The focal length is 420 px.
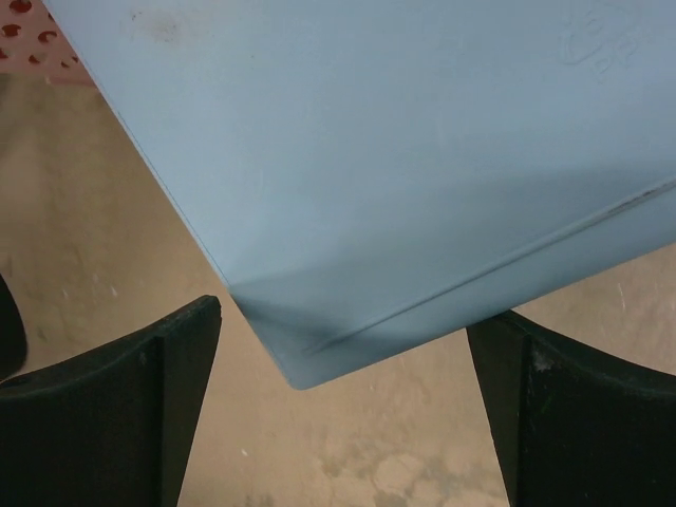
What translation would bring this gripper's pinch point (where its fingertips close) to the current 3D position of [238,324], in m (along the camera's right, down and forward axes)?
(-0.071, 0.029, 0.131)

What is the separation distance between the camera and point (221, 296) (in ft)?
0.91

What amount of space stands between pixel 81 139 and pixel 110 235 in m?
0.07

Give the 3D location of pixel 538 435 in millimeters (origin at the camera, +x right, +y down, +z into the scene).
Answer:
(44, 41, 94)

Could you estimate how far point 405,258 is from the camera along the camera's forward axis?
10.9 centimetres

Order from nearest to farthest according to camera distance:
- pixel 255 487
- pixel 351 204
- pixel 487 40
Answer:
pixel 487 40 < pixel 351 204 < pixel 255 487

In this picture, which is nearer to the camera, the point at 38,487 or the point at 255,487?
the point at 38,487

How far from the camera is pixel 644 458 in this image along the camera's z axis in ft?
0.20

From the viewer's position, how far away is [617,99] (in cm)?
8.4

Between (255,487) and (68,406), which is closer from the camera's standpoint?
(68,406)

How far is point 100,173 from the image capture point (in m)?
0.29

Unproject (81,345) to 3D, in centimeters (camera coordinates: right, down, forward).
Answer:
(-24.5, 8.1, 38.3)

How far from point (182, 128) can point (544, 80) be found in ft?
0.32

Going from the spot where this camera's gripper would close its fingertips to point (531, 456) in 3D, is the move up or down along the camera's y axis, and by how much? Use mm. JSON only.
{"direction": "down", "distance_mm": 31}

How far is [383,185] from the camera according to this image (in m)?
0.11

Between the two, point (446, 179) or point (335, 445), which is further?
point (335, 445)

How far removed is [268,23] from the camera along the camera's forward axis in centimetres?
10.7

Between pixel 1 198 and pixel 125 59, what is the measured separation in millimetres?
336

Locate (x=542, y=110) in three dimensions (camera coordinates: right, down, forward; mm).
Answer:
(43, -32, 90)

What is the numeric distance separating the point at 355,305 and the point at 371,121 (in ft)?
0.16

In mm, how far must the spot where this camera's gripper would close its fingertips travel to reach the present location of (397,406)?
121

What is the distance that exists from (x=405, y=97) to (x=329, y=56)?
0.02 meters

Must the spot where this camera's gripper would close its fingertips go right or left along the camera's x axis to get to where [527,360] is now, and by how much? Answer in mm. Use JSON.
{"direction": "right", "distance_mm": 45}

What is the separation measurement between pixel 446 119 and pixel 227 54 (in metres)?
0.06

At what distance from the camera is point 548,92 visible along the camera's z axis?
0.09 m

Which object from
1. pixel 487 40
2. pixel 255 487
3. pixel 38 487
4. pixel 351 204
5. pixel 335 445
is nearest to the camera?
pixel 38 487

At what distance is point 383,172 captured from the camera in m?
0.11
